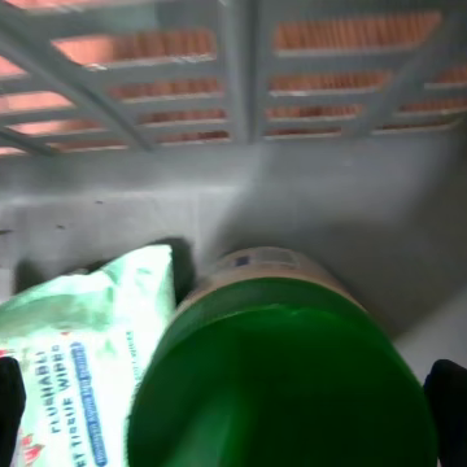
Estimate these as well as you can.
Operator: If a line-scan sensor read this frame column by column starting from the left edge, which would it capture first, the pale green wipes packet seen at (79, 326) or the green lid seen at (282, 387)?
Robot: the pale green wipes packet
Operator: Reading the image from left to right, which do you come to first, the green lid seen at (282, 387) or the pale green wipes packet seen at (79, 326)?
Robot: the pale green wipes packet
